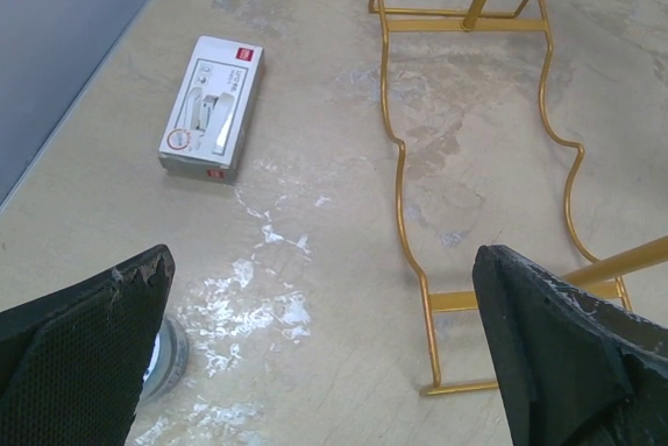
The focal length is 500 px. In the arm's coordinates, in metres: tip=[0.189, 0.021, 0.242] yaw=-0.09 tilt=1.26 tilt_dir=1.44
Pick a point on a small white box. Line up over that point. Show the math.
Small white box: pixel (203, 137)
Where the gripper would land: (308, 338)
Error right in the image ≈ -0.085 m
Error up in the image ≈ 0.138 m
Image right, in the arm's axes = (cos(yaw), sin(yaw)) = (cos(-0.09), sin(-0.09)) = (0.996, -0.090)
Image up, in the arm's axes = (-sin(yaw), cos(yaw)) = (0.090, 0.996)
Move = error right * image right + error up * image up = -0.085 * (0.996, -0.090) + 0.138 * (0.090, 0.996) = (-0.072, 0.145) m
New position = tip + move = (0.189, 0.021) + (-0.072, 0.145) = (0.117, 0.166) m
Length of the move = sqrt((-0.072)^2 + 0.145^2) = 0.162 m
Lined up already (within 0.02 m)? 0.162 >= 0.02, so no
